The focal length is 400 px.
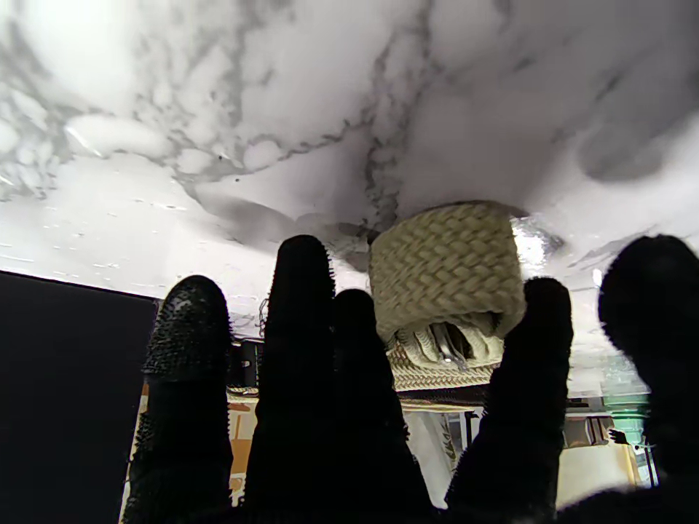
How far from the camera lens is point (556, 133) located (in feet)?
0.295

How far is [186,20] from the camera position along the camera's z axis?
0.223 feet

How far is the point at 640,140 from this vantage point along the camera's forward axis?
0.297 feet

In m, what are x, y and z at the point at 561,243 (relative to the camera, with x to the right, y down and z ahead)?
(0.079, -0.007, 0.143)

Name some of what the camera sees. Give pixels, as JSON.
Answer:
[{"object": "coil", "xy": [445, 271]}]

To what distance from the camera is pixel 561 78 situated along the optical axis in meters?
0.076

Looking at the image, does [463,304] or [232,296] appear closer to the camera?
[463,304]

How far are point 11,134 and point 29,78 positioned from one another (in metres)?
0.022

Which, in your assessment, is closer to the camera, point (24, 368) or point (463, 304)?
point (463, 304)

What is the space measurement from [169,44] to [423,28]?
4.5 centimetres

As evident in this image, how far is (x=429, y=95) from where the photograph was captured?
81 millimetres

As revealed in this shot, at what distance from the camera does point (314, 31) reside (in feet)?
0.226

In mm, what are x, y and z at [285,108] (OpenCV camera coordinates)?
(-13, -33, 85)

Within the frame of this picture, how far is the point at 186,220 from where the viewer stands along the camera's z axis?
0.428 feet

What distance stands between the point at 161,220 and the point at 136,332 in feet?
0.289

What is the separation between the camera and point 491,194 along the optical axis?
0.372 feet

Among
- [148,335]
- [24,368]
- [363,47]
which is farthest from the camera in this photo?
[148,335]
